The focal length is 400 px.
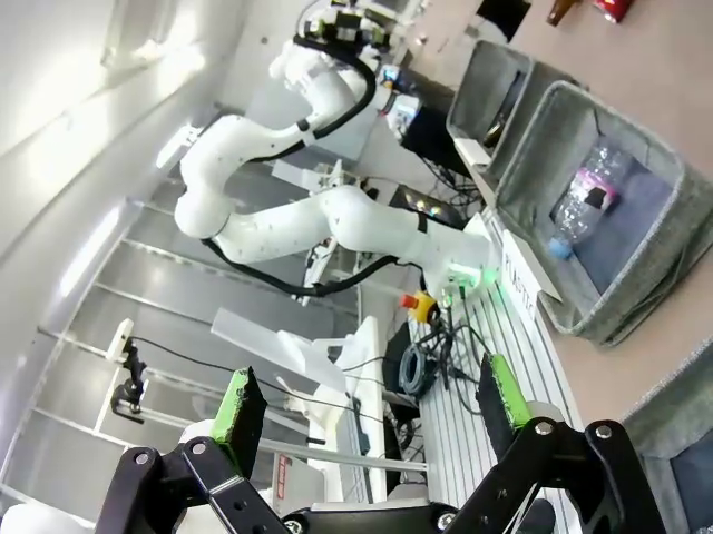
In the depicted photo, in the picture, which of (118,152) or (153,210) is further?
(153,210)

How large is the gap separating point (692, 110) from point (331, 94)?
70.3 cm

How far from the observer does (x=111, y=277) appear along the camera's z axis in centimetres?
287.4

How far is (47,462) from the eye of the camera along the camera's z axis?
1.85 m

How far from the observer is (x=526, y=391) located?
673mm

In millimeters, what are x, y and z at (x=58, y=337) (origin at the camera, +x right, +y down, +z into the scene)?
(-2210, 459, 2333)

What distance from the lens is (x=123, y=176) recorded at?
3.02 metres

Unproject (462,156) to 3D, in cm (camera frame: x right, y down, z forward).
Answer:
(18.6, -21.9, 71.0)

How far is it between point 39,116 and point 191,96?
8.536ft

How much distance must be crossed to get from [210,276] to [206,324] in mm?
477

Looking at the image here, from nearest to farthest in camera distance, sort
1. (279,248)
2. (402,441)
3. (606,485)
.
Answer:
(606,485), (279,248), (402,441)

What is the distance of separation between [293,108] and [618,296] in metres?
5.12

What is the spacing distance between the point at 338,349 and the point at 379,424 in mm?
324

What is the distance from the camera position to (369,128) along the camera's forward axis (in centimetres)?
454.1

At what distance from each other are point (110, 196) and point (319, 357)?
2.86 metres

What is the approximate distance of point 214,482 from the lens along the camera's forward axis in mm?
82

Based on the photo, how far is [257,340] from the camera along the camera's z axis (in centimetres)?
101.2

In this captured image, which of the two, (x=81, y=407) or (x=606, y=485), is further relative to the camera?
(x=81, y=407)

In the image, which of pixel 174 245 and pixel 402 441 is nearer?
pixel 402 441

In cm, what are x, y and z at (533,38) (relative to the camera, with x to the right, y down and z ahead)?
(34.9, -48.4, 67.6)

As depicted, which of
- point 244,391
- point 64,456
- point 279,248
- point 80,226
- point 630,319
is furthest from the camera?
point 80,226

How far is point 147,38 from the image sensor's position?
7.826 ft

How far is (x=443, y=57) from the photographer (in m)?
1.48
